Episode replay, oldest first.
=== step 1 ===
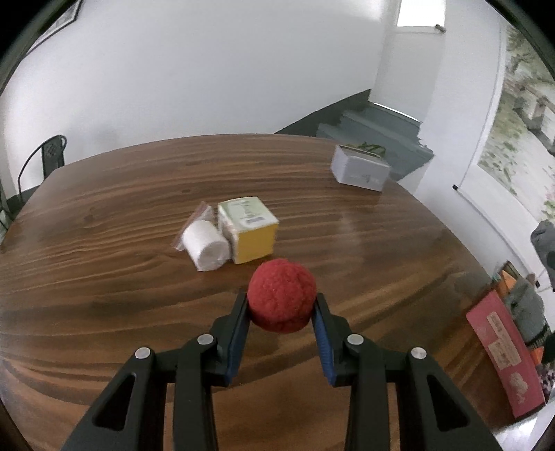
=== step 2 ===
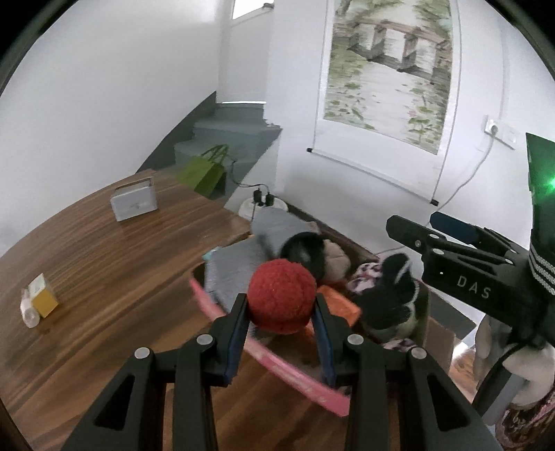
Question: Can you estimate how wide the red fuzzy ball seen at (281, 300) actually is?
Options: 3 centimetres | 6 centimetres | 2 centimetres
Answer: 3 centimetres

